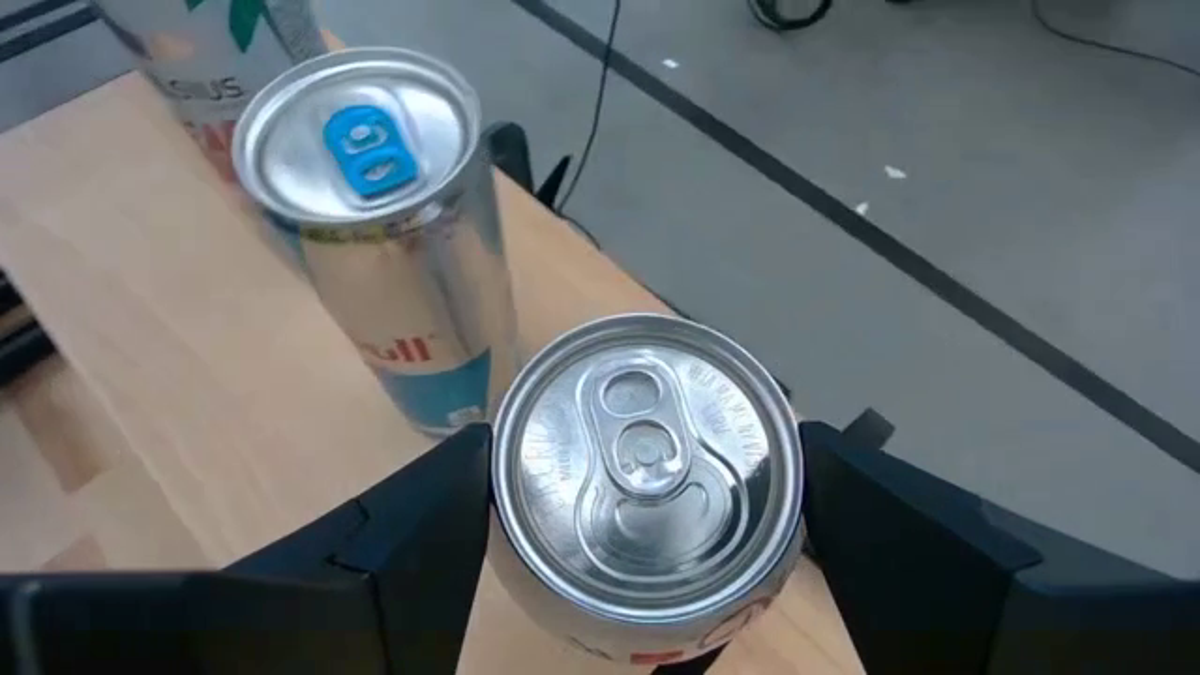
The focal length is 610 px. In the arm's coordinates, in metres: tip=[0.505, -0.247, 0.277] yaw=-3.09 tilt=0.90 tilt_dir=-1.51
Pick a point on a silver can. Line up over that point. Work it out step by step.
Silver can: pixel (647, 450)
Spot straight below the gripper: (651, 444)
Gap right in the picture ≈ -0.001 m
Gap up in the picture ≈ -0.003 m
Picture right, in the arm's axes = (cos(yaw), sin(yaw)) = (cos(-3.09), sin(-3.09)) = (-0.999, -0.052)
Picture up, in the arm's axes = (-sin(yaw), cos(yaw)) = (0.052, -0.999)
Move = gap right * picture right + gap up * picture up = -0.001 * (-0.999, -0.052) + (-0.003) * (0.052, -0.999) = (0.001, 0.003) m
New position = tip + move = (0.505, -0.247) + (0.001, 0.003) = (0.506, -0.244) m
Length of the move = sqrt(0.001^2 + 0.003^2) = 0.003 m
Lined up before moving (within 0.02 m)? 0.003 < 0.02, so yes
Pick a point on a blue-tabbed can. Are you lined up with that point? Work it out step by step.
Blue-tabbed can: pixel (370, 158)
Spot straight below the gripper: (651, 444)
Gap right in the picture ≈ -0.058 m
Gap up in the picture ≈ 0.060 m
Picture right, in the arm's axes = (cos(yaw), sin(yaw)) = (cos(-3.09), sin(-3.09)) = (-0.999, -0.052)
Picture up, in the arm's axes = (-sin(yaw), cos(yaw)) = (0.052, -0.999)
Move = gap right * picture right + gap up * picture up = -0.058 * (-0.999, -0.052) + 0.060 * (0.052, -0.999) = (0.061, -0.057) m
New position = tip + move = (0.505, -0.247) + (0.061, -0.057) = (0.566, -0.304) m
Length of the move = sqrt(0.061^2 + (-0.057)^2) = 0.083 m
Lined up (within 0.02 m)? 0.083 >= 0.02, so no
